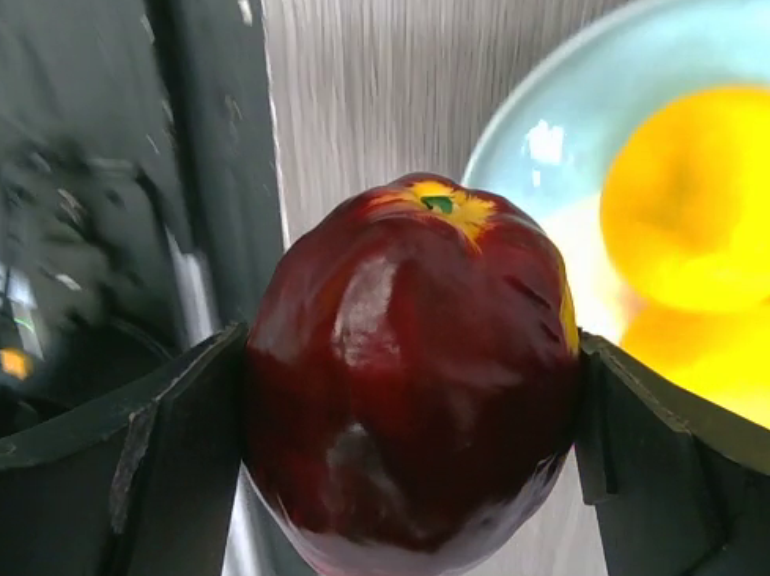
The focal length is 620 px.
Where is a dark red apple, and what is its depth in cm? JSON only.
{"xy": [411, 389], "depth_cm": 10.1}
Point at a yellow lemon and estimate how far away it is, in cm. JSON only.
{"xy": [726, 189], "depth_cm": 18.6}
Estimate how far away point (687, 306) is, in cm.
20.7
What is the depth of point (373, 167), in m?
0.254
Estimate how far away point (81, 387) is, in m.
0.249
